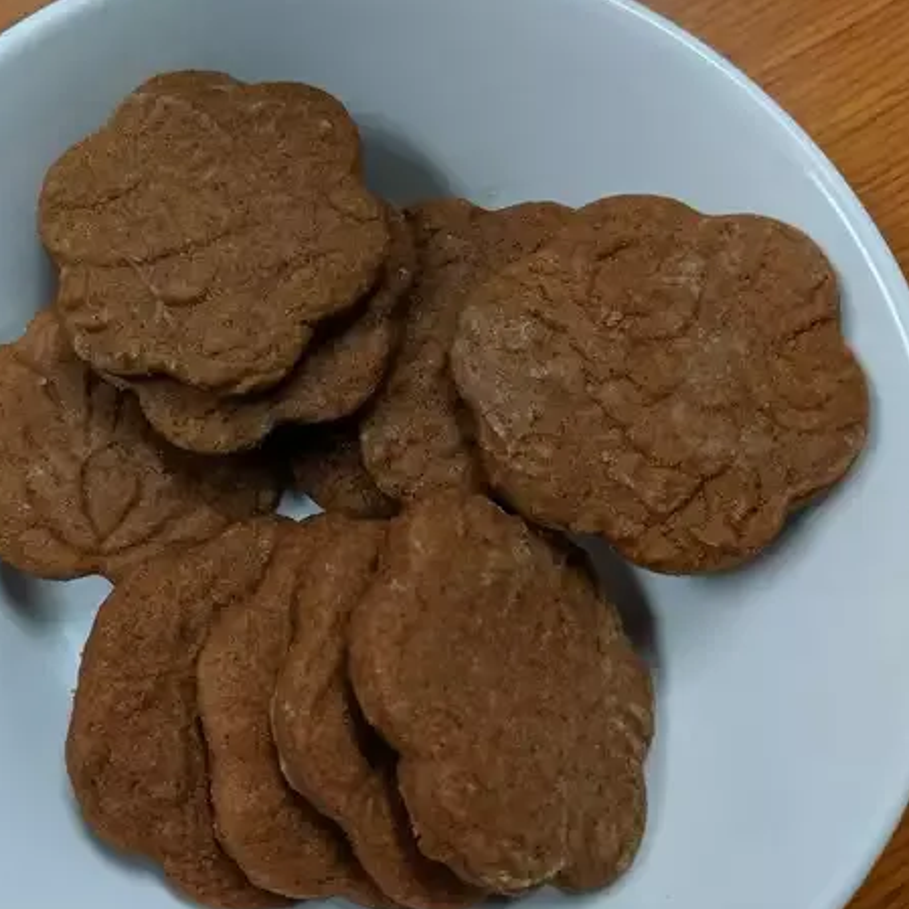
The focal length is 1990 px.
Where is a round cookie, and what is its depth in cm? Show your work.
Position in the image: (665, 383)
Edge pixels: (454, 359), (867, 403)
Span in pixels = √((867 - 454)² + (403 - 359)²) = 415 px
Real span ≈ 6.4 cm
Depth = focal length × real span / span in pixels = 1990 × 6.4 / 415 = 30.7 cm
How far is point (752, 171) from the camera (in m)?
0.318
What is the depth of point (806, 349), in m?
0.308
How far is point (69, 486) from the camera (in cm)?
33.0
